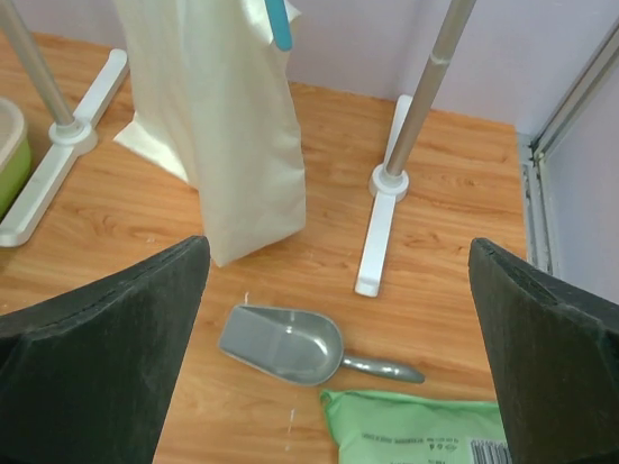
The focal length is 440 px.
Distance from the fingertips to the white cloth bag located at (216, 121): 26.2 cm.
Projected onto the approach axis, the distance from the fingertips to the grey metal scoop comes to 10.6 cm.
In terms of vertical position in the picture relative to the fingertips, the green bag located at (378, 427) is further down.
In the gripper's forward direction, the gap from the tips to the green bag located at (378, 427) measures 2.1 cm.
